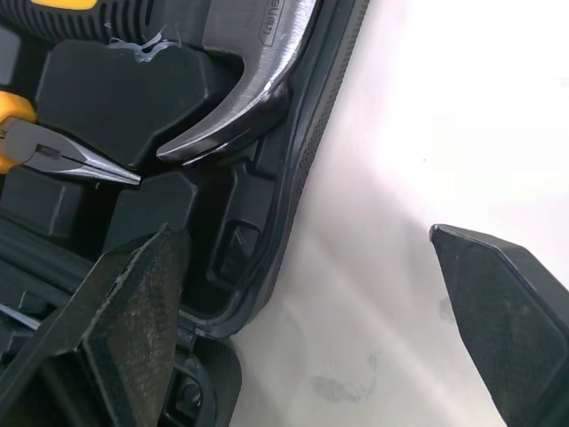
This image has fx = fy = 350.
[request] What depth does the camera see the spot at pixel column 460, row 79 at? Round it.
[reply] 12 cm
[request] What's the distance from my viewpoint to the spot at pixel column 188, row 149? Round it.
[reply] 11 cm
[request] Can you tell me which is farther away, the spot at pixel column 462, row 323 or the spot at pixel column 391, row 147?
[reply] the spot at pixel column 391, row 147
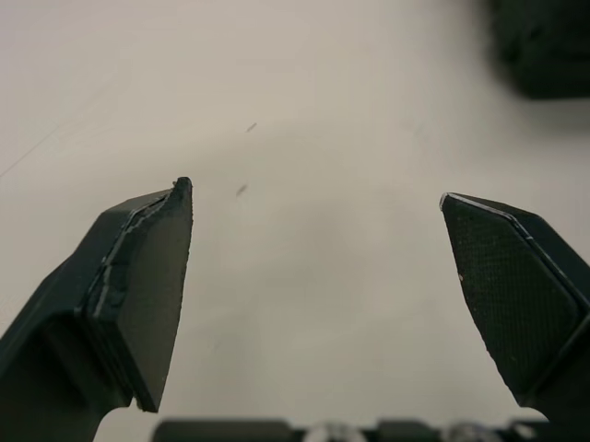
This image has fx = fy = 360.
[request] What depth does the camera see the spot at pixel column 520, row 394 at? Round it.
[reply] 7 cm
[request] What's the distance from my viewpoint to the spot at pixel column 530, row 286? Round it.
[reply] 6 cm
